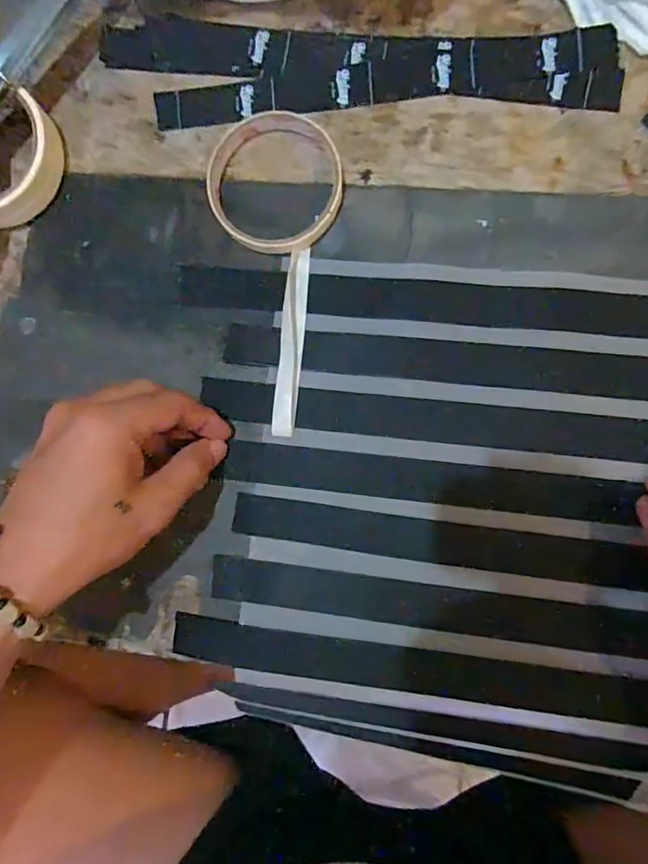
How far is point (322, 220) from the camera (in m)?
0.323
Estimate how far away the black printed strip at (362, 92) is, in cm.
32.9
